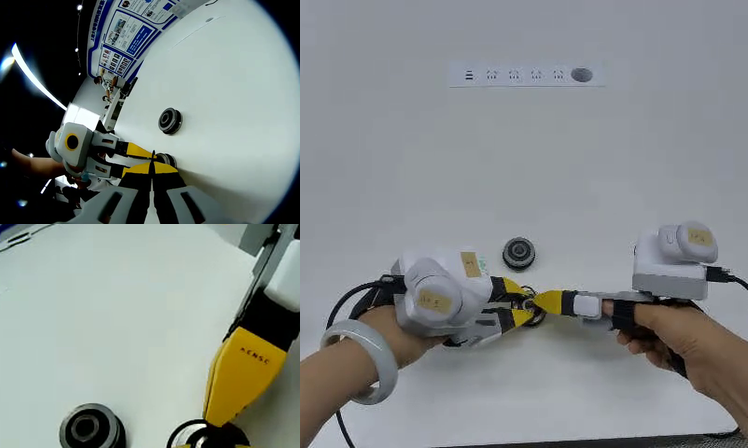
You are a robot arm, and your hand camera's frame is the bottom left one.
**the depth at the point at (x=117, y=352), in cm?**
around 21.8 cm

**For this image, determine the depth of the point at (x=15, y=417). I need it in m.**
around 0.177 m

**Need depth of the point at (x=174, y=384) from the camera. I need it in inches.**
around 7.1 in

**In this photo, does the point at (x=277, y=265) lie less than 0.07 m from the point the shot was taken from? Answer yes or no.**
no

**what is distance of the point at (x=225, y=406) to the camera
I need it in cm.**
around 10.3 cm

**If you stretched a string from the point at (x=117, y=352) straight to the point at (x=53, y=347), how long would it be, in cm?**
around 7.6 cm

